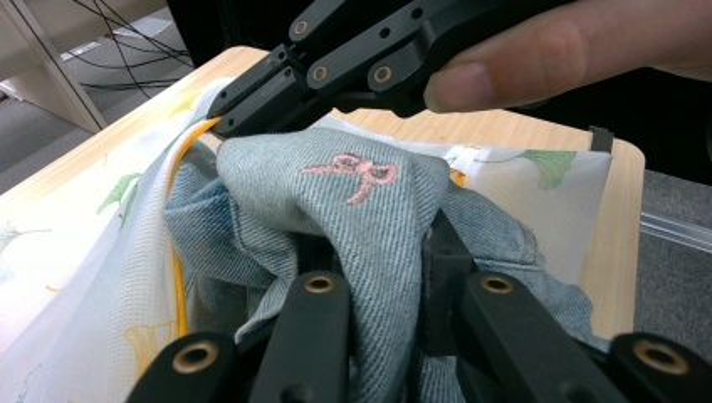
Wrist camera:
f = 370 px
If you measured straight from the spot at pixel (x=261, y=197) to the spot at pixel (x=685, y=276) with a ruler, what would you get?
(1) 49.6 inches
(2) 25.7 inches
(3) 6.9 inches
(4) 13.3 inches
(1) 49.6 inches
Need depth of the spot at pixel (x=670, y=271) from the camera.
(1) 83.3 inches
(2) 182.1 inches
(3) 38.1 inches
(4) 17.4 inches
(3) 38.1 inches
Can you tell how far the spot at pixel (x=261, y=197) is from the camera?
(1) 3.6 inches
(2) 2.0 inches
(1) 3.6 inches
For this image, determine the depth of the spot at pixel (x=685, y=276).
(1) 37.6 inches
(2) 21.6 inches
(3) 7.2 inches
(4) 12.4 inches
(1) 37.6 inches
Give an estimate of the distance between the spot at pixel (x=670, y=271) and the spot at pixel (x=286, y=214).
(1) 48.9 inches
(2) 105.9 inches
(1) 48.9 inches
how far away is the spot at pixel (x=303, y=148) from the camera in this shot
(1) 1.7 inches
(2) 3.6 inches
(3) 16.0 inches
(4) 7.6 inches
(2) 3.6 inches
